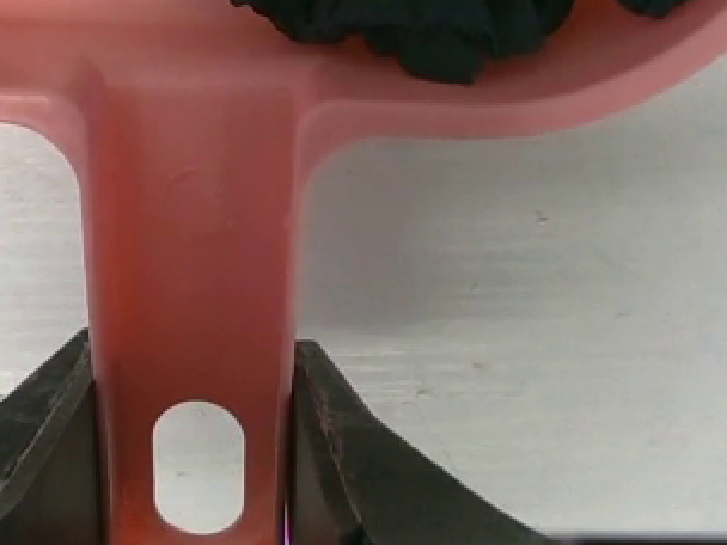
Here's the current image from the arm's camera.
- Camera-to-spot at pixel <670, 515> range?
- Depth: 19.4 cm.
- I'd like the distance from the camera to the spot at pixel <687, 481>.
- About 18.9 cm.
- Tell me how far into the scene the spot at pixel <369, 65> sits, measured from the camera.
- Approximately 11.6 cm.
